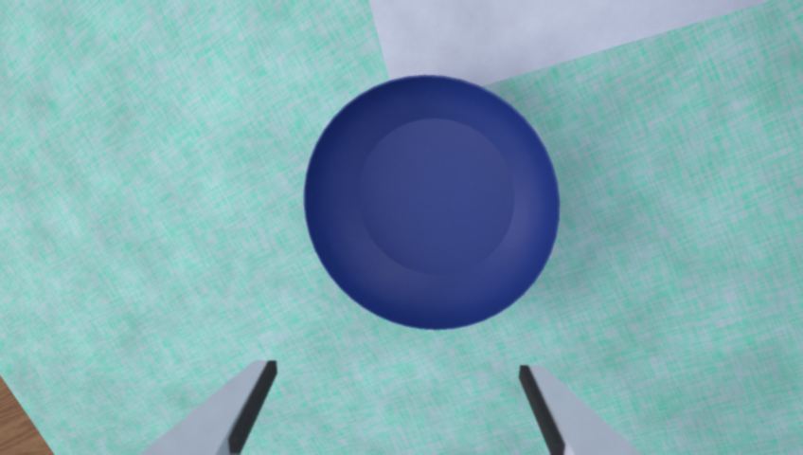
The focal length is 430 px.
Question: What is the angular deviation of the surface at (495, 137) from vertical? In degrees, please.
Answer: 54 degrees

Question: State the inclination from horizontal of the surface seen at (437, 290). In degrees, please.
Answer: 42 degrees

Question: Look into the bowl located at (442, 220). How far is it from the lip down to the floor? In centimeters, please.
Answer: 4.5 cm

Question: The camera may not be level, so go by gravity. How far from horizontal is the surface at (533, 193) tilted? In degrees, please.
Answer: 44 degrees

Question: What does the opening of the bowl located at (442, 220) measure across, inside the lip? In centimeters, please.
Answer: 18.7 cm

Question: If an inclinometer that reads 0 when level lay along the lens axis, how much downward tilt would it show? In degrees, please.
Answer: 70 degrees

